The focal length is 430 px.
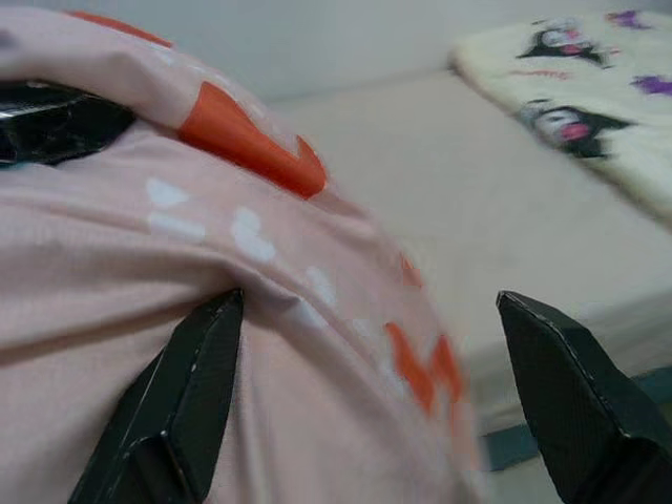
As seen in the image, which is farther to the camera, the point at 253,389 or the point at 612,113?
the point at 612,113

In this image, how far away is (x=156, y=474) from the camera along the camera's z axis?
0.224 feet

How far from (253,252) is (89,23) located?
76mm

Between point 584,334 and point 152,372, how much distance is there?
0.09 m

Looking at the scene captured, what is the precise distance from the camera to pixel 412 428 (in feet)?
0.37

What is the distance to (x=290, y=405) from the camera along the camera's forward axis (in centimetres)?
10.5

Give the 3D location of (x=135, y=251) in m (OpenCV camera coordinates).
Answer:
(-0.044, 0.001, 0.093)

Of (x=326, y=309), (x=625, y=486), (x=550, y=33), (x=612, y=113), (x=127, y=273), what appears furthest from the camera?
(x=550, y=33)

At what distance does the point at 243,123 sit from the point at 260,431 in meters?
0.09

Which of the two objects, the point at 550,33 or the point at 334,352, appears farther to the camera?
the point at 550,33

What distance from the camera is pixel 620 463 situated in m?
0.07

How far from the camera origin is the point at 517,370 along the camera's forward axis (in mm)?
105

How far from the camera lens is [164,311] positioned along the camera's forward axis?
0.10 m

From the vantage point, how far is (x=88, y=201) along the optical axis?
0.10 meters

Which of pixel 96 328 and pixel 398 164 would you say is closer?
pixel 96 328

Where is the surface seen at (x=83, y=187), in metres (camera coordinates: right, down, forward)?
(-0.060, -0.014, 0.100)

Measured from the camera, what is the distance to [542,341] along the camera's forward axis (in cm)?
9.0

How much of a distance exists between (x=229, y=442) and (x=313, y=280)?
46 millimetres

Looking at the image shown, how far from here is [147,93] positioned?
4.57 inches

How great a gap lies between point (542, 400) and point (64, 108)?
0.13m

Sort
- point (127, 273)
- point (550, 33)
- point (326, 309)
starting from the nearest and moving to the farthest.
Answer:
point (127, 273) → point (326, 309) → point (550, 33)

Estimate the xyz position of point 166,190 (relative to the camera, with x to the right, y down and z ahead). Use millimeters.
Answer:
(-44, -15, 109)
